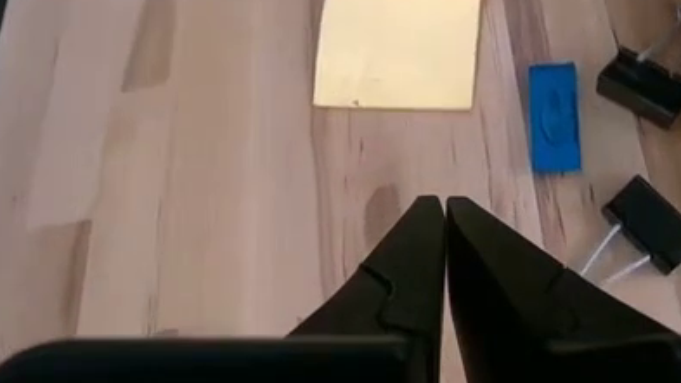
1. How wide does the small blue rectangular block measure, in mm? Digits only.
19
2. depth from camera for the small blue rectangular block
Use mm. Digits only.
237
